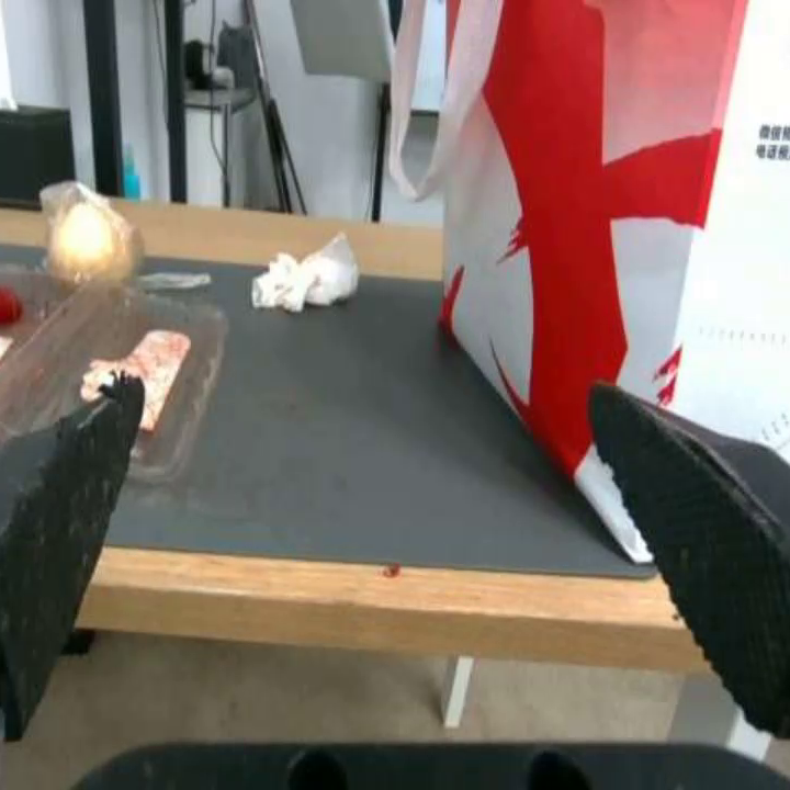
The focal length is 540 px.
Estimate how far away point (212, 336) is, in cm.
45.9
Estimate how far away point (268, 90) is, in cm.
257.7
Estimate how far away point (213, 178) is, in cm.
191.5
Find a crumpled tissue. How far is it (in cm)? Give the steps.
Position in the image: (305, 278)
Endpoints: (252, 296), (356, 262)
Size in the image = √((356 − 252)² + (296 − 262)²) = 109 px
True size ≈ 11.5 cm
Distance = focal length × true size ÷ size in the image = 540 × 11.5 ÷ 109 = 57.0 cm
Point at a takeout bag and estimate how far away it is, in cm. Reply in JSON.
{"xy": [653, 221], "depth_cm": 24.3}
